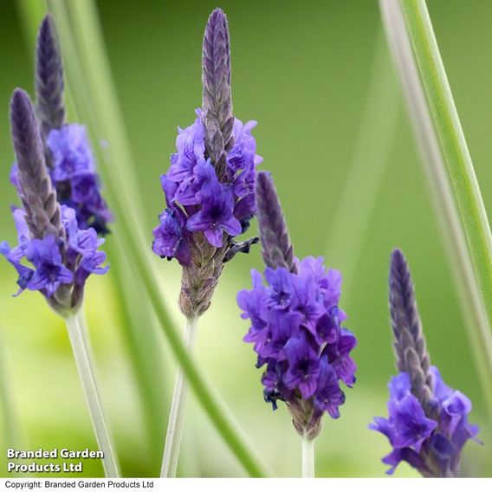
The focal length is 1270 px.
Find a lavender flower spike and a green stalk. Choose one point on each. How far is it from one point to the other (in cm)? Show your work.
Lavender flower spike: at (204, 203), depth ≈ 24.5 cm
Green stalk: at (178, 409), depth ≈ 24.9 cm
Gap across the image ≈ 4.1 cm
Depth gap = 24.9 − 24.5 = 0.4 cm
Distance = √(gap across the image² + depth gap²) = √(4.1² + 0.4²) = 4.1 cm
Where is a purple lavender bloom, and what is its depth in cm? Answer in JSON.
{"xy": [420, 393], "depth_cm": 23.9}
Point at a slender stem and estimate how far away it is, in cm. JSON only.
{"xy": [91, 392], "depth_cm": 25.0}
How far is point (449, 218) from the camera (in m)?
0.250
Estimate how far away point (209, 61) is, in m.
0.240
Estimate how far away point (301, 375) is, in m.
0.239
